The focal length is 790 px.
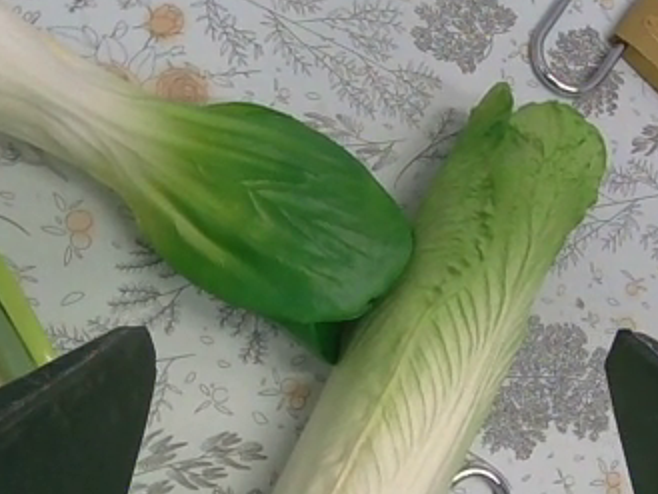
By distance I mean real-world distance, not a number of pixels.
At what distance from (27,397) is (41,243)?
0.31 m

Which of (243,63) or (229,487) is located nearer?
(229,487)

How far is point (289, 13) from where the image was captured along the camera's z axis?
454 mm

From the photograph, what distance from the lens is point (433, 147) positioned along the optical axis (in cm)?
46.6

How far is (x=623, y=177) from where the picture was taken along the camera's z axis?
503 millimetres

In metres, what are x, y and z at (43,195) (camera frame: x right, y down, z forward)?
(-0.142, -0.026, 0.402)

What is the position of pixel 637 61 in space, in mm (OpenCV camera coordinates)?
(206, -125, 511)

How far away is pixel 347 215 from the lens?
1.233ft

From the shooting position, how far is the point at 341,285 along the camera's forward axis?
0.37 m

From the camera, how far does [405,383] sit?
0.36m

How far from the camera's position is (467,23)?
0.49 meters

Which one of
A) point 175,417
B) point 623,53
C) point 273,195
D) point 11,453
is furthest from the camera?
point 623,53

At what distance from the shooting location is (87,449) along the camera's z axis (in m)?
0.12

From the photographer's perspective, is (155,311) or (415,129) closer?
(155,311)

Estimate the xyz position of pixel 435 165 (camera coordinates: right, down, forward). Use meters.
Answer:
(0.064, -0.049, 0.465)

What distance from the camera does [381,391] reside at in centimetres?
36.4

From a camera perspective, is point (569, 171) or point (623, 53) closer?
point (569, 171)

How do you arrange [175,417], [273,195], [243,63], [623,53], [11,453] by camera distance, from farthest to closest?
[623,53], [243,63], [175,417], [273,195], [11,453]

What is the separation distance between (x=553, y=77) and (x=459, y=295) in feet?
0.64

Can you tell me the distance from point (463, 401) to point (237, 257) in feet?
0.41

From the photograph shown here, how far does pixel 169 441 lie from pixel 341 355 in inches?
3.82

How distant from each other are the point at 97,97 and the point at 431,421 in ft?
0.69

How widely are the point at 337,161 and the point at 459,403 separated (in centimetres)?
13.0
